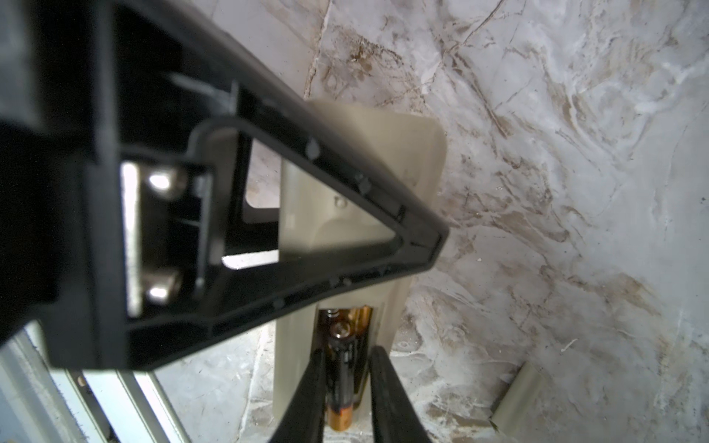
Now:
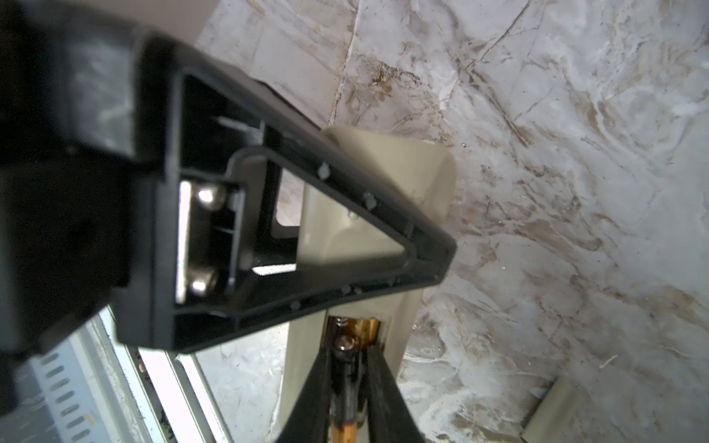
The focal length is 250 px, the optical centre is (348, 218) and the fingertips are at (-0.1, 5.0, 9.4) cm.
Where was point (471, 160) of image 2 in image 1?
[452, 149]
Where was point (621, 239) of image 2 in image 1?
[586, 230]
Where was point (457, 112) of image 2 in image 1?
[439, 97]
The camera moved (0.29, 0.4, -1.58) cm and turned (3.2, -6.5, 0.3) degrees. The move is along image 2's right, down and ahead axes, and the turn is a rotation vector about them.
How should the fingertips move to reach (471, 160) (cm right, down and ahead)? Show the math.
Same point in image 1: (452, 149)
Lens distortion: small
With the camera's turn undone = (452, 149) rotated by (-3.2, 6.5, -0.3) degrees = (485, 160)
Shift in x = 485 - 471 = 14 px
Pixels from centre = 485 - 348 = 137 px
Depth = (focal length · move right - pixels from centre · move ahead) / shift = (250 · 0.29 - 137 · (-1.58)) / 14 = (72.5 - (-216.46)) / 14 = 288.96 / 14 = 20.6 cm
Right of the camera ≈ 10.2 cm
Down from the camera ≈ -4.5 cm
Offset = (right, down, depth) - fingertips = (10.2, -4.5, 20.6) - (-0.1, 5.0, 9.4) = (10.3, -9.5, 11.2) cm
Would closing now pinch that exact spot? no
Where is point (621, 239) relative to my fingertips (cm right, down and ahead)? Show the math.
Same point in image 1: (586, 230)
Lens distortion: small
With the camera's turn undone = (586, 230) rotated by (-3.2, 6.5, -0.3) degrees = (648, 245)
Shift in x = 648 - 621 = 27 px
Pixels from centre = 648 - 348 = 300 px
Depth = (focal length · move right - pixels from centre · move ahead) / shift = (250 · 0.29 - 300 · (-1.58)) / 27 = (72.5 - (-474)) / 27 = 546.5 / 27 = 20.2 cm
Right of the camera ≈ 22.2 cm
Down from the camera ≈ 1.5 cm
Offset = (right, down, depth) - fingertips = (22.2, 1.5, 20.2) - (-0.1, 5.0, 9.4) = (22.3, -3.5, 10.8) cm
Would closing now pinch that exact spot? no
